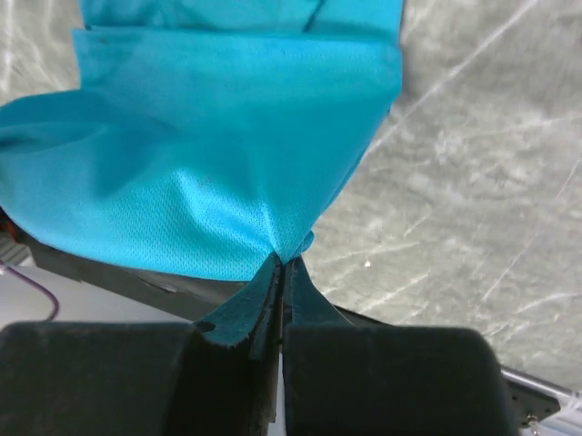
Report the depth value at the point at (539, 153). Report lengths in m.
Close to 0.250m.
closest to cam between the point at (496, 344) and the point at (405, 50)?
The point at (405, 50), it seems.
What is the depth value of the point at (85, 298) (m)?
Depth: 0.501m.
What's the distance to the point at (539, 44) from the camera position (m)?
Roughly 0.213m.
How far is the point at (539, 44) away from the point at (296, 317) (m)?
They're about 0.234m apart.
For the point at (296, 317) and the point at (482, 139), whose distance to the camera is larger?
The point at (482, 139) is further.
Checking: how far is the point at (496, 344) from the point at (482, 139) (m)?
Straight line: 0.238m.
